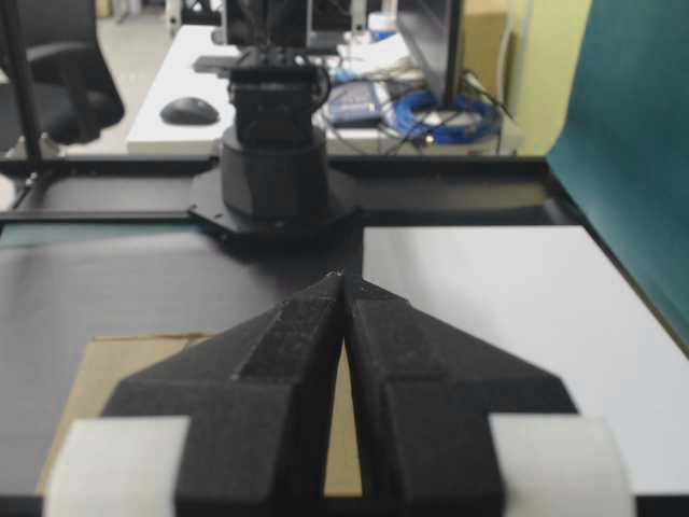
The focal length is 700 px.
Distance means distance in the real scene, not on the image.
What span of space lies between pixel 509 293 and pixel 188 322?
0.308 m

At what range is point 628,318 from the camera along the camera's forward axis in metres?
0.657

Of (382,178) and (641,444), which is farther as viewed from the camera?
(382,178)

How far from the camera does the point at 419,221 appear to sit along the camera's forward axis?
2.672 feet

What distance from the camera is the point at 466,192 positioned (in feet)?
2.933

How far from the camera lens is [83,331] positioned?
2.025 ft

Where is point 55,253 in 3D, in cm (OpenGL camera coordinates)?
(-29.7, 1.6, -73.0)

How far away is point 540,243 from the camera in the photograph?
777 mm

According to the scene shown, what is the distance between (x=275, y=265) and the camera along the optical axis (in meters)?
0.726

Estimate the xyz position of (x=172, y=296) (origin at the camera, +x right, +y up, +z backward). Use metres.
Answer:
(-0.160, -0.027, -0.670)

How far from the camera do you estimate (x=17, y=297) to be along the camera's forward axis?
657 mm

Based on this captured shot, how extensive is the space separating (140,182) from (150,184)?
15 mm

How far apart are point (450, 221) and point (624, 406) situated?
12.95 inches

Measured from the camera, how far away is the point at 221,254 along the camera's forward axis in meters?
0.741

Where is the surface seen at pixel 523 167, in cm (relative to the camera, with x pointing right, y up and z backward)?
(24.9, 13.7, -94.9)

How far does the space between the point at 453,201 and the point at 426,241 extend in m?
0.119

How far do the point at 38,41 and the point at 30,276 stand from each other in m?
1.342

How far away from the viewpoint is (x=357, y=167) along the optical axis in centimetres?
92.1

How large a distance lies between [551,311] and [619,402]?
129 mm

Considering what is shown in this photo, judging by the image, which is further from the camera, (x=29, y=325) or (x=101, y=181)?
(x=101, y=181)

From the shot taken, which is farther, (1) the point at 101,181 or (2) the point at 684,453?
(1) the point at 101,181
